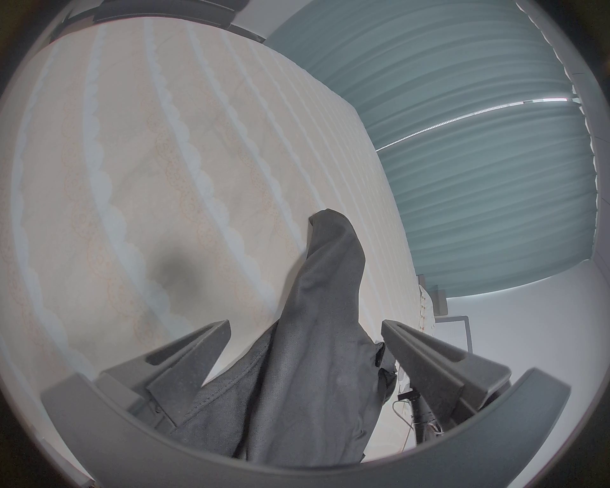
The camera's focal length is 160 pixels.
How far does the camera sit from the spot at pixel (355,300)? 22.6 cm
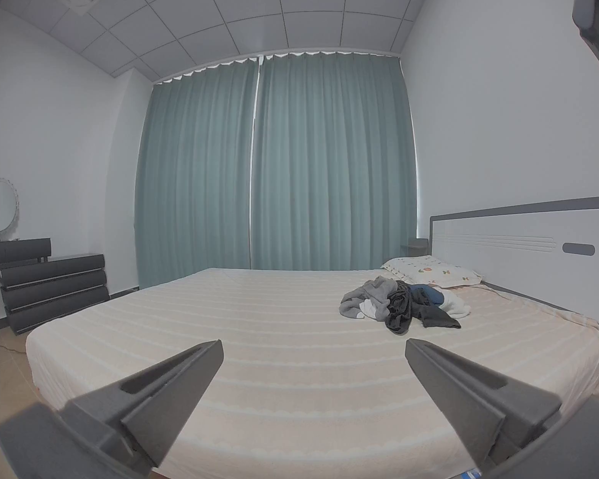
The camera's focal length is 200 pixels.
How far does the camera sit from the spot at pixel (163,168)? 206.2 cm
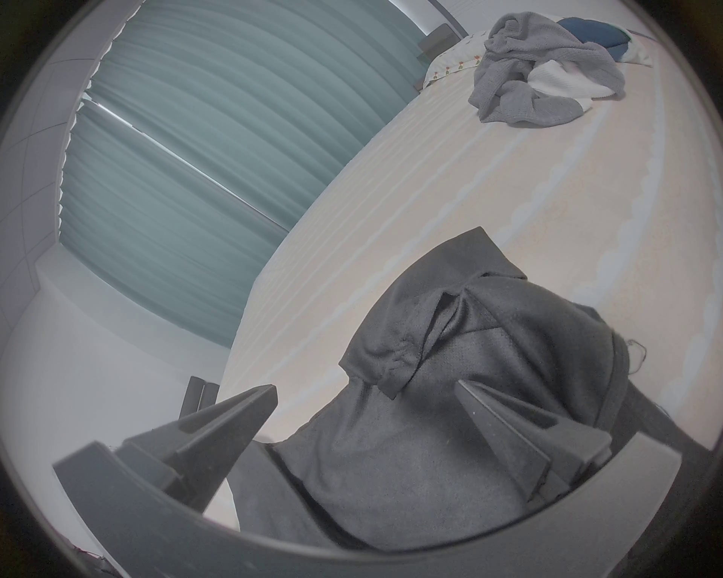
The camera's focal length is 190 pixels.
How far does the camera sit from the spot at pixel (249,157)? 96.8 cm
